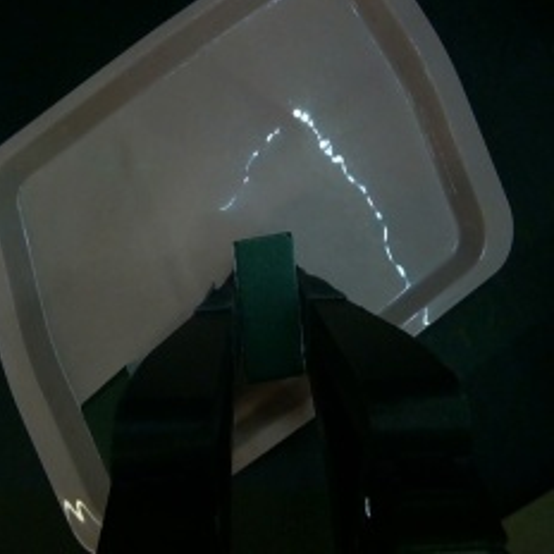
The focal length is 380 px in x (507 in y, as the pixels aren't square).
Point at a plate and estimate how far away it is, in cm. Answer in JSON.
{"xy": [158, 158], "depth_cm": 17.7}
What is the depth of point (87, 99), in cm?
17.5
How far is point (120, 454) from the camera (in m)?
0.070
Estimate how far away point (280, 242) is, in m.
0.128
